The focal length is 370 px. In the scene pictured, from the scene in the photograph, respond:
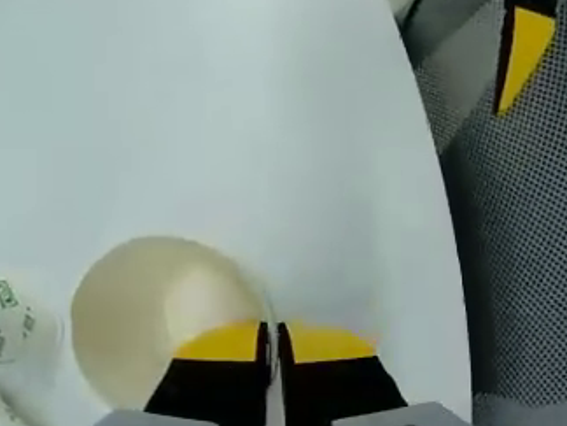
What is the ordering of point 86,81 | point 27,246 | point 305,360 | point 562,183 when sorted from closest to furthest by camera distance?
point 305,360, point 562,183, point 27,246, point 86,81

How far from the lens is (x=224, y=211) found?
22.5 cm

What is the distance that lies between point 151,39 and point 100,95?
0.061 meters

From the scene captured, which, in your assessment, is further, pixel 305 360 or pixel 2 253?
pixel 2 253

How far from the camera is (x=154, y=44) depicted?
255 mm

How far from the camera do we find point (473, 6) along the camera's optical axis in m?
0.217

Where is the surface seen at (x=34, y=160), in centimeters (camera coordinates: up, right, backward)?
(3.2, -18.7, -23.1)

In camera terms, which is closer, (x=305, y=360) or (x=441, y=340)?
(x=305, y=360)

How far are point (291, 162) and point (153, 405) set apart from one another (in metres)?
0.184

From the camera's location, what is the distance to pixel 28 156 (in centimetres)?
23.1

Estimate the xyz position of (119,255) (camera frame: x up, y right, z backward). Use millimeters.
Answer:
(-16, -55, -116)

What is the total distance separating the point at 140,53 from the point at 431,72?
23.8cm

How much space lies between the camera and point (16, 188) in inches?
8.87

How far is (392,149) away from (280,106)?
8.1 cm

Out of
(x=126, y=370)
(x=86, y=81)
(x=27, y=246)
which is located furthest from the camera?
(x=86, y=81)

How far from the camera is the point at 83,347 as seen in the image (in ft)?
0.357

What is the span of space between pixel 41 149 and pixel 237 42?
17.2cm

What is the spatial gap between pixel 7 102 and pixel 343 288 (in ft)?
0.991

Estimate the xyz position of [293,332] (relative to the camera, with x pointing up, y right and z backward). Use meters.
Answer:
(-0.036, 0.003, -0.107)

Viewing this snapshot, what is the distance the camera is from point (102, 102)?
243 millimetres

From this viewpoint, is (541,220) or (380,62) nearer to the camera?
(541,220)

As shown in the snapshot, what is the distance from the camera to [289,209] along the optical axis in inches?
8.92

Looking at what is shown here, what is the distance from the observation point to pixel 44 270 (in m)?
0.213
